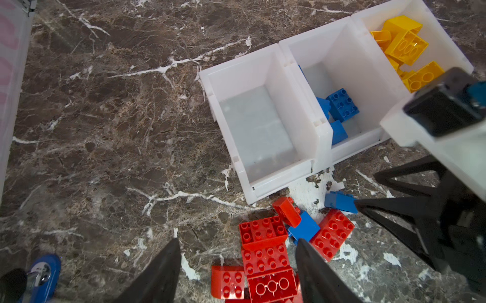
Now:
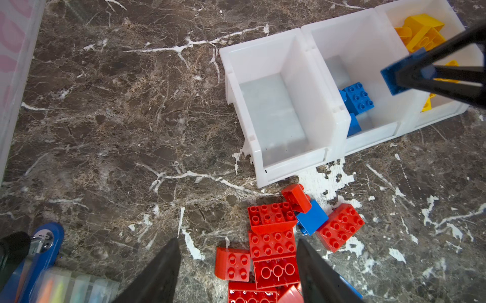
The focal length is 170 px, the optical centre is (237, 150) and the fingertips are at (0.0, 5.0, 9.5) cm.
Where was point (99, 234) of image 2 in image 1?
[95, 262]
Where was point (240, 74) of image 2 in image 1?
[222, 93]
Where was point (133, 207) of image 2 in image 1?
[127, 232]
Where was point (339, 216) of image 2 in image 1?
[329, 223]
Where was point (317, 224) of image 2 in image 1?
[309, 235]
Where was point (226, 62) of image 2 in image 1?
[206, 85]
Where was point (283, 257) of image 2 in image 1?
[276, 272]
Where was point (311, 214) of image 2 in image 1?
[302, 226]
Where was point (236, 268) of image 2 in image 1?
[231, 286]
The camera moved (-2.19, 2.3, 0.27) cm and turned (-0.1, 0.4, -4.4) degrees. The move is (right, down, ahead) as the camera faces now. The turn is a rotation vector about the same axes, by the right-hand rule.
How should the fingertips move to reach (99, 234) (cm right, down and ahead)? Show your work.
Match in image 1: (95, 262)
Lens distortion: small, but non-square pixels can throw off triangulation
Estimated depth ~ 24.4 cm
Right of the camera ~ -19.9 cm
Down from the camera ~ 11.2 cm
From the fingertips = (right, down, depth) - fingertips = (-19.9, 11.2, 24.4) - (0.0, 5.0, 9.5) = (-19.9, 6.2, 14.9) cm
Between the fingers? no
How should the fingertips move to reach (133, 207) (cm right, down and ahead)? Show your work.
Match in image 1: (127, 232)
Lens distortion: small, but non-square pixels can throw off triangulation
Estimated depth ~ 25.4 cm
Right of the camera ~ -15.5 cm
Down from the camera ~ 7.9 cm
From the fingertips = (right, down, depth) - fingertips = (-15.5, 7.9, 25.4) - (0.0, 5.0, 9.5) = (-15.5, 2.9, 15.9) cm
Between the fingers? no
